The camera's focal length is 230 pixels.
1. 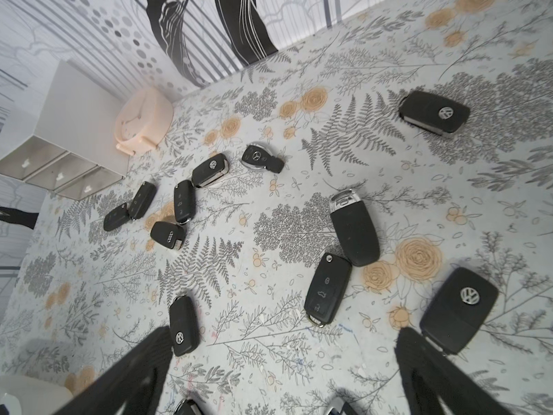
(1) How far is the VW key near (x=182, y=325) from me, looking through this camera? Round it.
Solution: Close to 29 cm.
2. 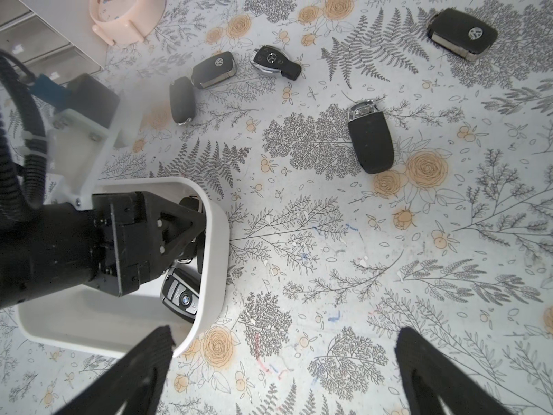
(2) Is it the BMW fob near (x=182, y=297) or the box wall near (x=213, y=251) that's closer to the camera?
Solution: The box wall, by the look of it.
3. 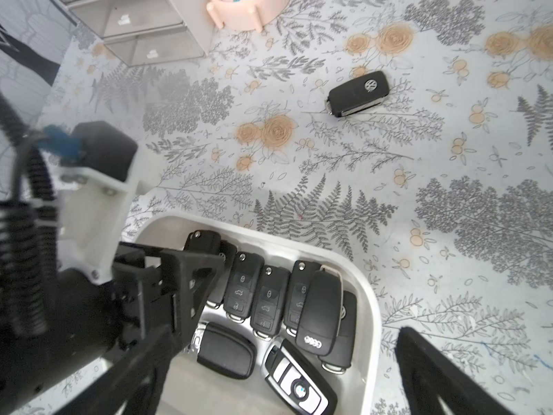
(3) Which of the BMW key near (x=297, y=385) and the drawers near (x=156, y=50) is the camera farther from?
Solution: My answer is the drawers.
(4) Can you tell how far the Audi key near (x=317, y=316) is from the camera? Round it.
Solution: I'd say 20 cm.
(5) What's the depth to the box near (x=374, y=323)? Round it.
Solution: Depth: 17 cm.
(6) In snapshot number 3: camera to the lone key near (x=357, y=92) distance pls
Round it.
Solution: The depth is 26 cm.
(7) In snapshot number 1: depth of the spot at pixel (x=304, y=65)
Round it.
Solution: I'd say 37 cm.
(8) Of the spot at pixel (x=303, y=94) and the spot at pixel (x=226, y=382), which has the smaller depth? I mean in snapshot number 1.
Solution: The spot at pixel (x=226, y=382) sits closer.
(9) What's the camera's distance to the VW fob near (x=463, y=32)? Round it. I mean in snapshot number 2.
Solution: Close to 24 cm.
